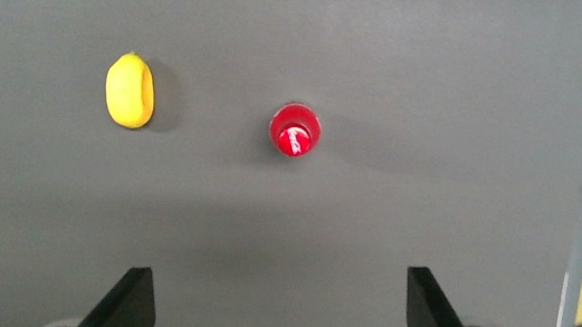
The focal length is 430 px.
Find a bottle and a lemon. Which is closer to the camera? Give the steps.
Bottle: at (295, 131), depth ≈ 35.8 cm
Lemon: at (129, 90), depth ≈ 48.4 cm
Comparison: 35.8 < 48.4
Closer: bottle
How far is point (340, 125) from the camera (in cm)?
53.8
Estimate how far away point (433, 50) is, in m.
0.531
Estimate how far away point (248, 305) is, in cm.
56.0
